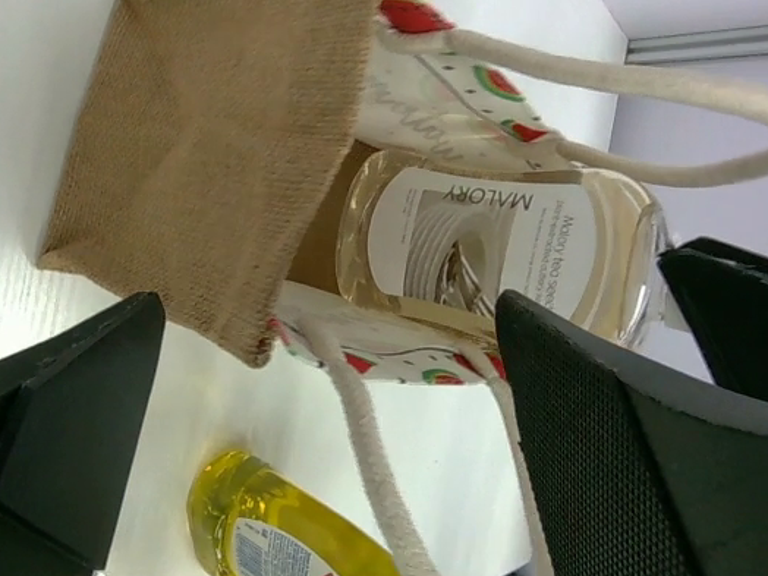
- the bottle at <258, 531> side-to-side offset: 3 cm to the left
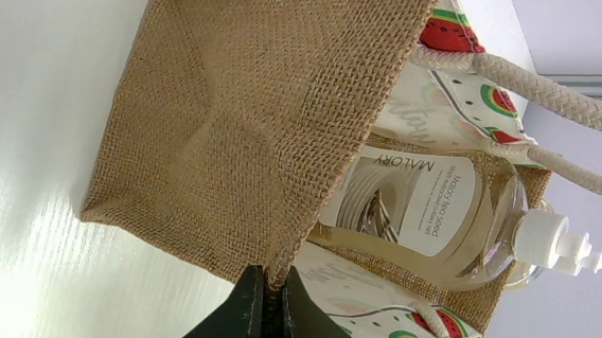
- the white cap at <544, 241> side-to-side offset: 15 cm to the right
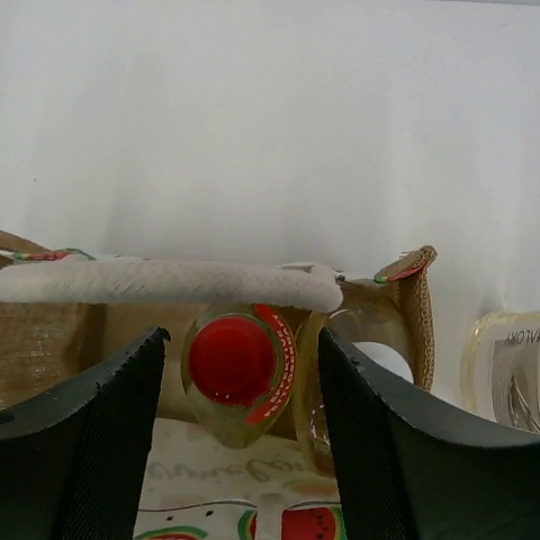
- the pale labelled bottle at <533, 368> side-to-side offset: 16 cm to the right
